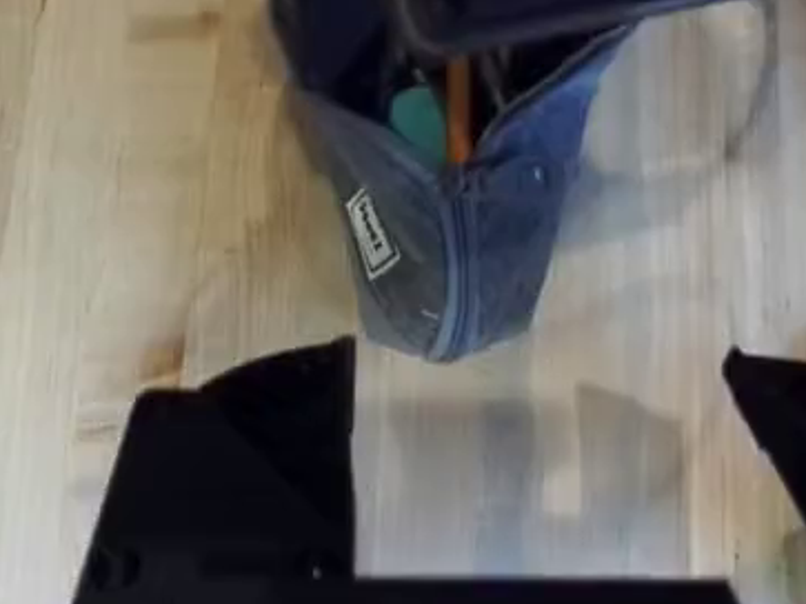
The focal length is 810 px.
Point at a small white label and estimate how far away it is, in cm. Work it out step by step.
Location: (374, 243)
Endpoints: (359, 190), (385, 272)
Size in pixels = sqrt((385 - 359)^2 + (272 - 190)^2) = 86 px
Real size ≈ 3.6 cm
Depth = focal length * real size / size in pixels = 810 * 3.6 / 86 = 33.9 cm
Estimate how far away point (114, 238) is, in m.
0.384
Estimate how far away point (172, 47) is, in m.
0.402
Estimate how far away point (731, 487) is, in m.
0.356
